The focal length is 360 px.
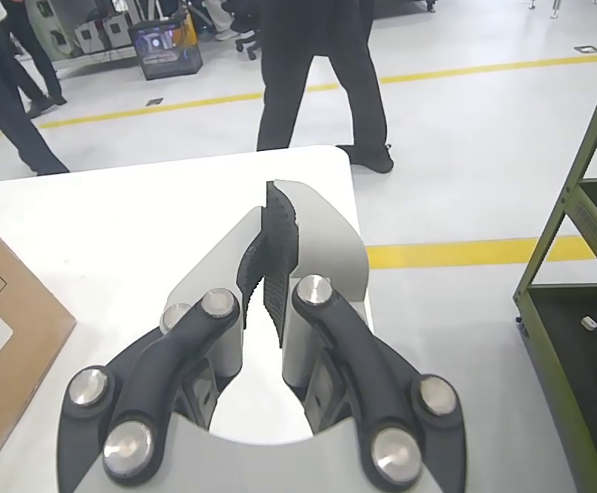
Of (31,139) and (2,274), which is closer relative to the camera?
(2,274)

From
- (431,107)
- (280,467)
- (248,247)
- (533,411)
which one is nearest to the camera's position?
(280,467)

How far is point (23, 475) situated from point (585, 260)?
1430mm

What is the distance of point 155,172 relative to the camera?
1.958 feet

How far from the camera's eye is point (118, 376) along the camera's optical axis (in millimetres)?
74

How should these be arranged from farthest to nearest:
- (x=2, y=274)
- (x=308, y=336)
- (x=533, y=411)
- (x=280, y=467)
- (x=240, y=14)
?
(x=240, y=14) > (x=533, y=411) > (x=2, y=274) > (x=308, y=336) > (x=280, y=467)

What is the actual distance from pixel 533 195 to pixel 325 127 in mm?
1017

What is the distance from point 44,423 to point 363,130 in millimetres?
1360

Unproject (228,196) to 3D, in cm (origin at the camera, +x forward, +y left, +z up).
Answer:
(52.8, 11.0, 7.4)

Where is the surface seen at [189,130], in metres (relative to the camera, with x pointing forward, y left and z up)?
(2.022, 0.671, 0.686)

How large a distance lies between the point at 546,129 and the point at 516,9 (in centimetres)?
200.1

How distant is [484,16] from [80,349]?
3.62m

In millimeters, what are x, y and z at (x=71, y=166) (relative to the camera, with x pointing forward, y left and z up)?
(1898, 1322, 454)

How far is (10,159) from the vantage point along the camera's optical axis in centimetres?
204.1

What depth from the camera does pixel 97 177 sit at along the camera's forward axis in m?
0.61

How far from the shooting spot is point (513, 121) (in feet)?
5.68

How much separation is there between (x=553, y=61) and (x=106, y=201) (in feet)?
8.87

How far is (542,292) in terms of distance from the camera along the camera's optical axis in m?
0.91

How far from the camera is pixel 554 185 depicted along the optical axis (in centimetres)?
139.4

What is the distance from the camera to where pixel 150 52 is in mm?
2527

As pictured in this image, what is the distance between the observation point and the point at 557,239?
4.012ft

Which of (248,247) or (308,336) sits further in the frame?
(248,247)

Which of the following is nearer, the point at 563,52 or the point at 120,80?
the point at 563,52
